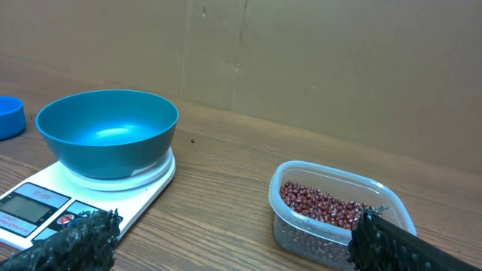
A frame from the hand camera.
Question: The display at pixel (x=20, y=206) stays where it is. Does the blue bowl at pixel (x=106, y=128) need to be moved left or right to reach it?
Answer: left

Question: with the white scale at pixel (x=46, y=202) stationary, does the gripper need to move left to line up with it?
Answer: yes

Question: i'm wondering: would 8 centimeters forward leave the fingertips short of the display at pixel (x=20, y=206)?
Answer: yes

